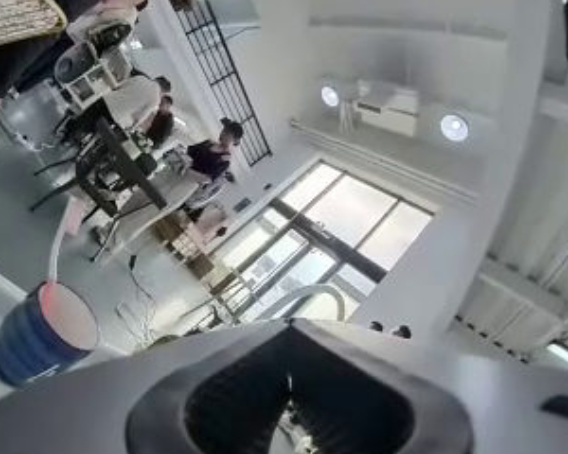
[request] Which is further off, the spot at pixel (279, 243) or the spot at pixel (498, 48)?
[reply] The spot at pixel (279, 243).
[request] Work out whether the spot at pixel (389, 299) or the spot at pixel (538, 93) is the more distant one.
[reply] The spot at pixel (389, 299).
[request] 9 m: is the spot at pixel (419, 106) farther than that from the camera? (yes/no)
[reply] No.
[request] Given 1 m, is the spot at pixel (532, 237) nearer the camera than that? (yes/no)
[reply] No.
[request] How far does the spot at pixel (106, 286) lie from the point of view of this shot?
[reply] 1.74 m.
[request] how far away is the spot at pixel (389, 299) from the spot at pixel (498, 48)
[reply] 4.51 m.
